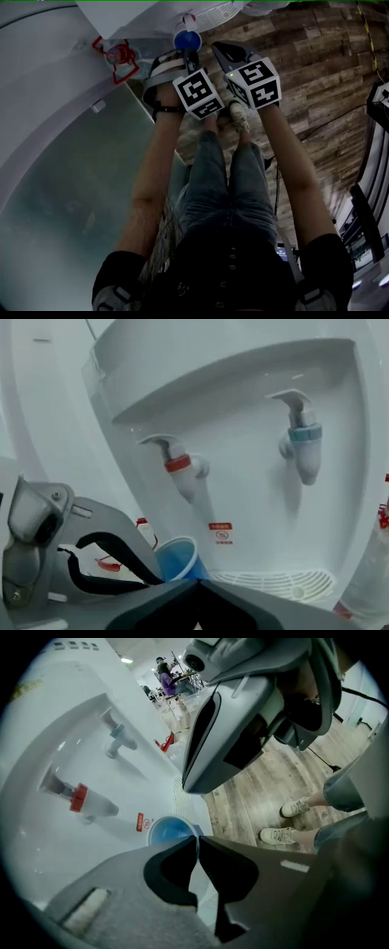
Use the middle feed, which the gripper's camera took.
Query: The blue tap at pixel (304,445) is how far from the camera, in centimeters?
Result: 9.3
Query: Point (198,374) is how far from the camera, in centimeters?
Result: 11.9
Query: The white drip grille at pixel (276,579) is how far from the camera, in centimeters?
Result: 17.9
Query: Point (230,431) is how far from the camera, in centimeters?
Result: 15.6
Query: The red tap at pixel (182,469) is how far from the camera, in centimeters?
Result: 13.3
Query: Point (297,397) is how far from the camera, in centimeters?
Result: 8.0
